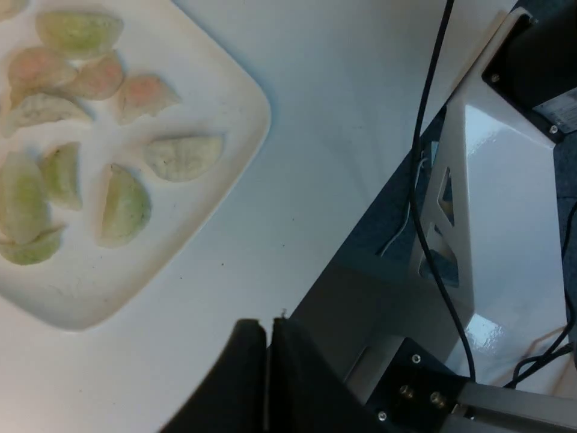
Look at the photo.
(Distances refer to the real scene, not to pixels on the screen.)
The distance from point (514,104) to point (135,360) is 38.1 cm.
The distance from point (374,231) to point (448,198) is 73.4 cm.
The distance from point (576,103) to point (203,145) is 30.5 cm.
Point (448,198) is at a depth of 55.3 cm.
